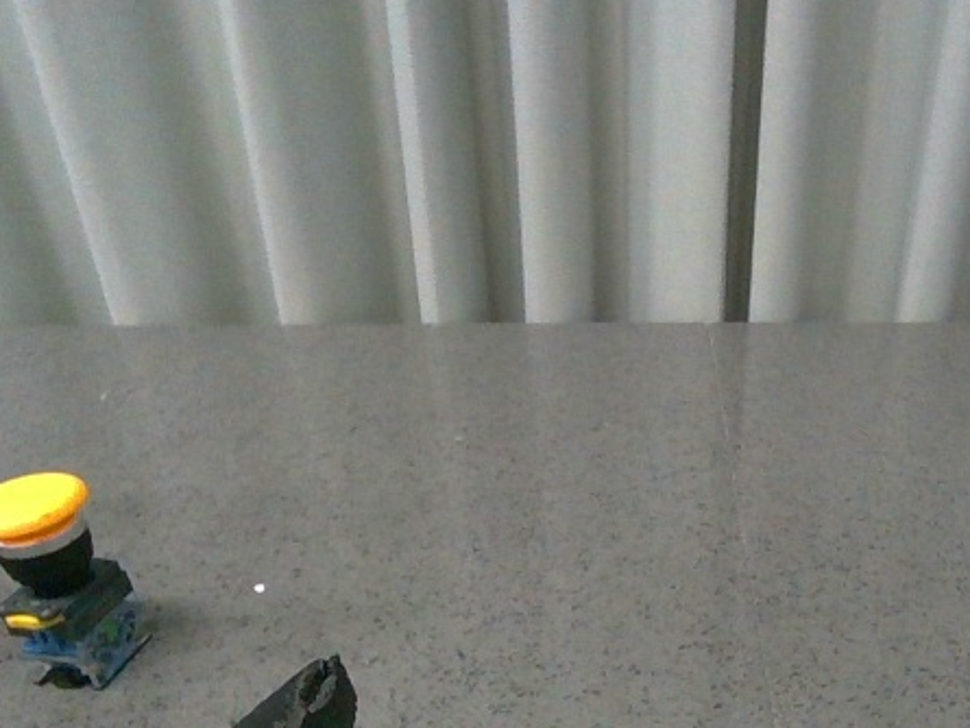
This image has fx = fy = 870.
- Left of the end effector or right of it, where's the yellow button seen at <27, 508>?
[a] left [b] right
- [a]
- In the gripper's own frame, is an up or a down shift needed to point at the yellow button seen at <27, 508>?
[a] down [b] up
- [a]
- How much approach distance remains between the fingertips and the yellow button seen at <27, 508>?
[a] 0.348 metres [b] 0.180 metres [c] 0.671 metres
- [b]
